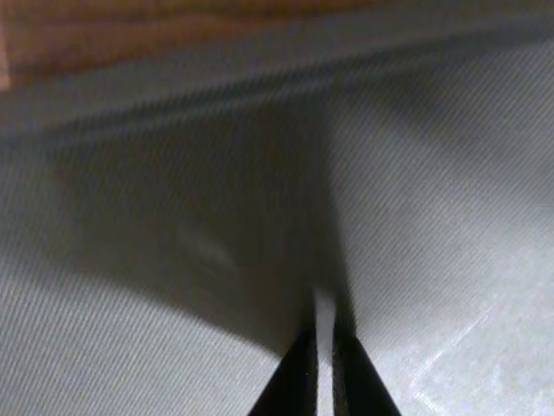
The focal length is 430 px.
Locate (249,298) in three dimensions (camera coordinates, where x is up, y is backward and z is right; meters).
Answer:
(-0.018, -0.087, -0.005)

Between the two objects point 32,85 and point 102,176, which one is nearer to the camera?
point 102,176

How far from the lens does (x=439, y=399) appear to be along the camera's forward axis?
0.099 m

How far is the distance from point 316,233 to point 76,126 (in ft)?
0.148

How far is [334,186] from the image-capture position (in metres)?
0.078

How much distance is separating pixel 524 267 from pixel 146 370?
0.269ft

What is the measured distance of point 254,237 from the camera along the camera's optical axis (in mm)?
82

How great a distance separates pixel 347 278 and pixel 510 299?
37 millimetres

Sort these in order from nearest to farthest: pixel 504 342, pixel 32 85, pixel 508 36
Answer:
pixel 508 36
pixel 504 342
pixel 32 85

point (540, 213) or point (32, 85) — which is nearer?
point (540, 213)

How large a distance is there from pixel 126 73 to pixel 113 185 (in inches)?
2.97

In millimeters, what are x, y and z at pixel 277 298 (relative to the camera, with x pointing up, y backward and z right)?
(-18, -87, 0)

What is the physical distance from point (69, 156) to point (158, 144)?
0.015m

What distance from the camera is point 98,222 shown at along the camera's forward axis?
0.081 m

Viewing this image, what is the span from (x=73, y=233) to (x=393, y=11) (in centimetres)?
10.8

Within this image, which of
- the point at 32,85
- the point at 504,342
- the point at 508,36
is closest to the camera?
the point at 508,36

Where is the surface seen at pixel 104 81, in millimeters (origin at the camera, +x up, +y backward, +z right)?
(39, -140, -53)

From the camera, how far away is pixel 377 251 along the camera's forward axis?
83mm

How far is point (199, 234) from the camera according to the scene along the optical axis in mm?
82

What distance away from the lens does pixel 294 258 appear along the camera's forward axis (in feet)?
0.275

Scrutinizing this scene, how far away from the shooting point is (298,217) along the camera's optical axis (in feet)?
0.264

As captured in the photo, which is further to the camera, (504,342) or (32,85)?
(32,85)

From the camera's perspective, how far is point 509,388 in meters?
0.097
